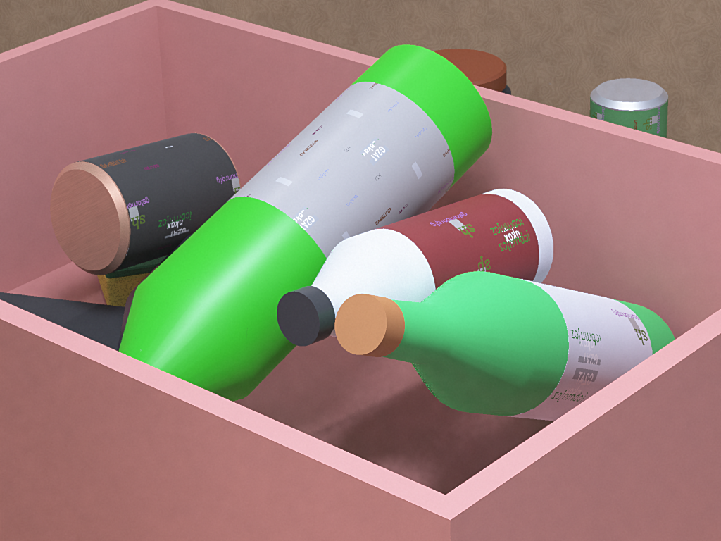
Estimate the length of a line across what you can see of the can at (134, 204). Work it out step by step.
True size ≈ 12.6 cm
Edge pixels: (54, 229), (237, 174)
Size in pixels = √((237 - 54)² + (229 - 174)²) = 191 px
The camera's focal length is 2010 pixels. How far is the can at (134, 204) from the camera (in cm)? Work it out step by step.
Distance from the camera = focal length · true size / size in pixels = 2010 · 12.6 / 191 = 132.6 cm
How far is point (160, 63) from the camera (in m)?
1.472
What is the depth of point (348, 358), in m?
1.317
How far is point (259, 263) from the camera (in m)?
1.121
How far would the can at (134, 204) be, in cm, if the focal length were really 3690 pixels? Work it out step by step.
Distance from the camera = focal length · true size / size in pixels = 3690 · 12.6 / 191 = 243.4 cm
